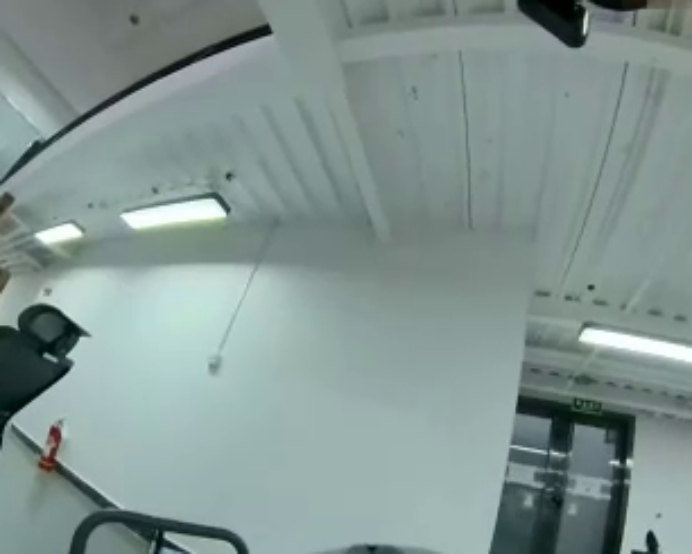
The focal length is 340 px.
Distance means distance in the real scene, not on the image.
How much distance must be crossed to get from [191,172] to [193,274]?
0.79 metres

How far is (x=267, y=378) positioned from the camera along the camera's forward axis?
2008 mm

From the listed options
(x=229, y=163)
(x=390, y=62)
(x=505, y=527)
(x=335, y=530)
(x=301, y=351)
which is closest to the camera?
(x=335, y=530)

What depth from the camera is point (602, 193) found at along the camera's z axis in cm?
166.8

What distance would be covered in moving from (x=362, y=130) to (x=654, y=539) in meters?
4.34

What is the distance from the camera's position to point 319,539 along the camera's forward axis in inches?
53.69

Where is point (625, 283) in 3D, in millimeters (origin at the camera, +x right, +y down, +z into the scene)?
(1997, -71, 2066)

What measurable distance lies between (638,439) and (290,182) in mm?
4672

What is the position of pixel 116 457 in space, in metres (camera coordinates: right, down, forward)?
(-1.709, 1.187, 2.006)

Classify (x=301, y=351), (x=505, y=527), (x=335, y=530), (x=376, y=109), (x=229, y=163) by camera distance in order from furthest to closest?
1. (x=505, y=527)
2. (x=229, y=163)
3. (x=301, y=351)
4. (x=376, y=109)
5. (x=335, y=530)

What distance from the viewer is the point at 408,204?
229.0 centimetres

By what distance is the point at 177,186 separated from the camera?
2.75 meters

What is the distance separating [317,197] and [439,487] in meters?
2.04

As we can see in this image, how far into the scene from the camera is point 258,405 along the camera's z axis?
191.3 centimetres

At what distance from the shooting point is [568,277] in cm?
225.1

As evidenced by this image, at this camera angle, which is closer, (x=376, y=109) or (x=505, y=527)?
(x=376, y=109)

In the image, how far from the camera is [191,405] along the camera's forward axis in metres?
2.06

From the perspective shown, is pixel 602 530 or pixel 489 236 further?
pixel 602 530

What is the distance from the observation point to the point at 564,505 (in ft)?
9.26

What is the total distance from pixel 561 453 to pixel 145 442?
13.974ft

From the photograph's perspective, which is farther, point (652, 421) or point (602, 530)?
point (652, 421)

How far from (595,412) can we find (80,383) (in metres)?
5.14

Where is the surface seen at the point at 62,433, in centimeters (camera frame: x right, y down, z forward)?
(-250.0, 115.2, 230.7)
